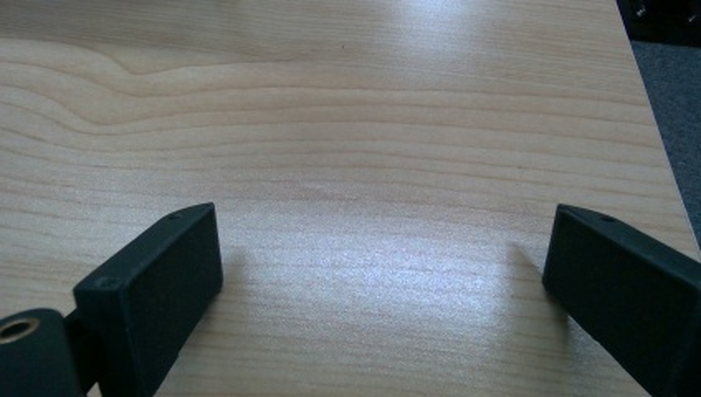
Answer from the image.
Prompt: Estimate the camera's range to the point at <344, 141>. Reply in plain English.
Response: From the viewpoint of this photo, the point at <344, 141> is 121 mm away.

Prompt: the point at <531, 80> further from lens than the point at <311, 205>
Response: yes

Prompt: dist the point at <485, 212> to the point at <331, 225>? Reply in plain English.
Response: A straight line from the point at <485, 212> to the point at <331, 225> would be 46 mm long.

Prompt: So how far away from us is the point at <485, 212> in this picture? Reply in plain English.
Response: Measured from the camera, the point at <485, 212> is 108 mm away.

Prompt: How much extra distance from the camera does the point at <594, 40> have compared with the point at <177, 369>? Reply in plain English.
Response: Behind the point at <177, 369>, at a greater camera distance, sits the point at <594, 40>, by 55 mm.

